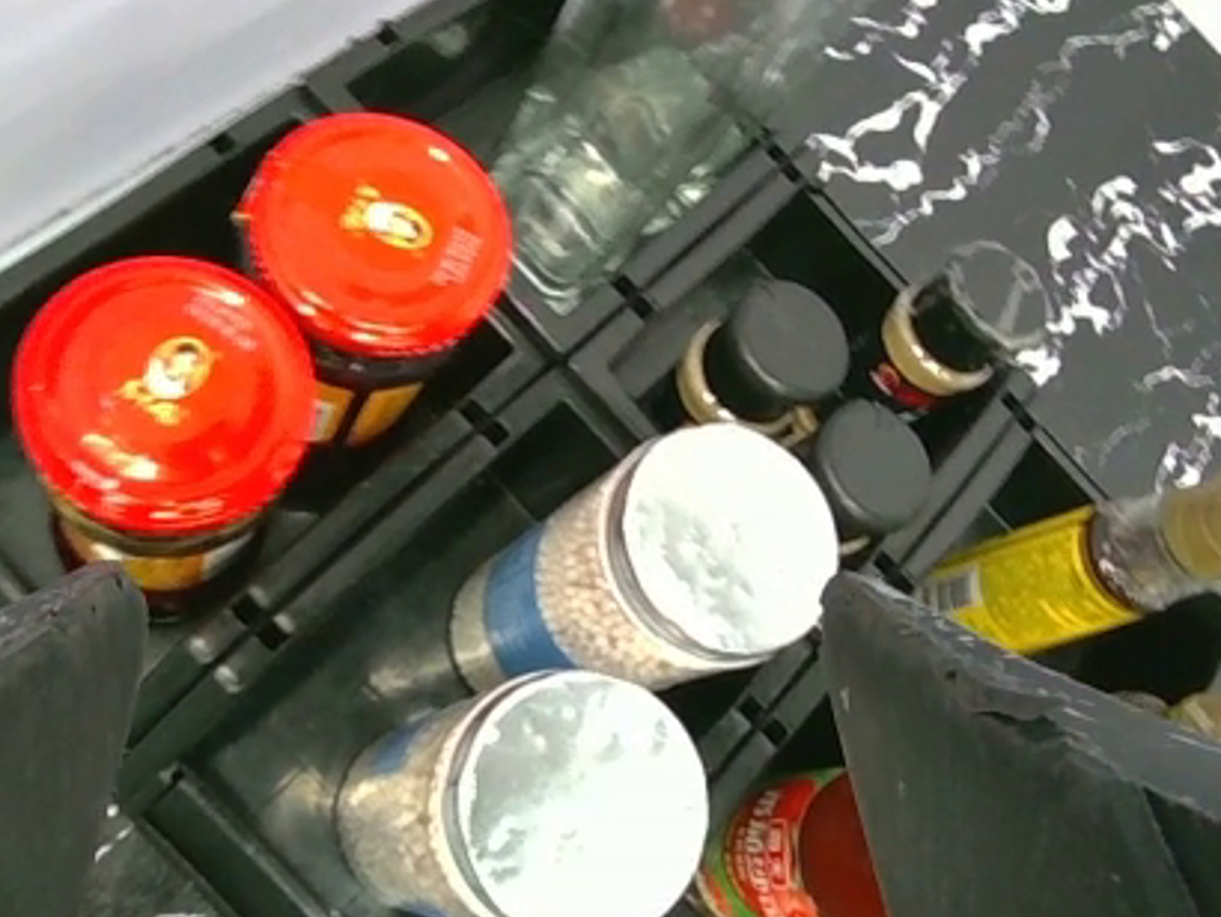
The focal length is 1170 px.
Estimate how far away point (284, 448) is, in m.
0.267
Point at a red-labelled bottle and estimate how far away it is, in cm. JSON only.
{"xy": [787, 873], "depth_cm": 33.2}
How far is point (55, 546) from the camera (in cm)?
36.5
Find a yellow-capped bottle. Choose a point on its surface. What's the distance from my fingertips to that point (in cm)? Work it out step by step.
Where the fingertips would meet: pixel (489, 597), depth ≈ 14.9 cm
Yellow-capped bottle: pixel (1058, 582), depth ≈ 37.3 cm
Ahead = object depth - fingertip depth = 37.3 - 14.9 = 22.4 cm
Right of the fingertips ≈ 18.1 cm
Down from the fingertips ≈ 2.5 cm
Total distance = √(ahead² + right² + down²) = √(22.4² + 18.1² + 2.5²) = 28.9 cm
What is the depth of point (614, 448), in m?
0.355
